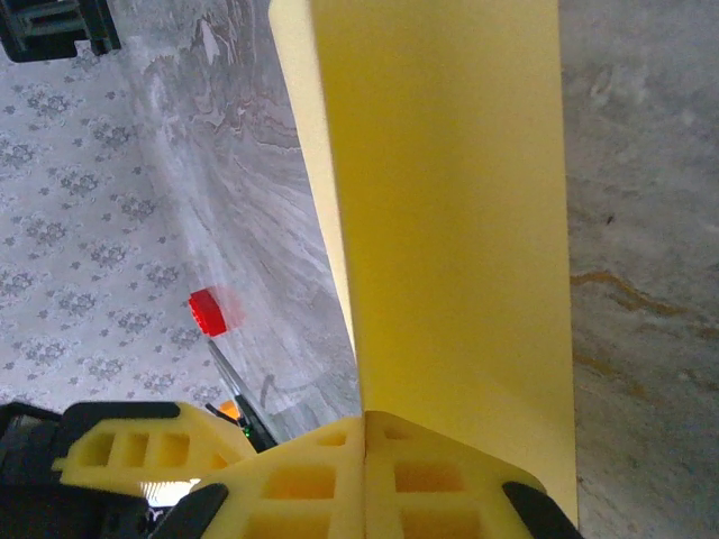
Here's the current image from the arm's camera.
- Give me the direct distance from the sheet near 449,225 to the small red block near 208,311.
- I'd say 429 millimetres.
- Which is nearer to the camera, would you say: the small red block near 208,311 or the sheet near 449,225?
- the sheet
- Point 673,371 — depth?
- 64 millimetres or so.
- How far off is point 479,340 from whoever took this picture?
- Point 479,340 sits about 95 millimetres away.
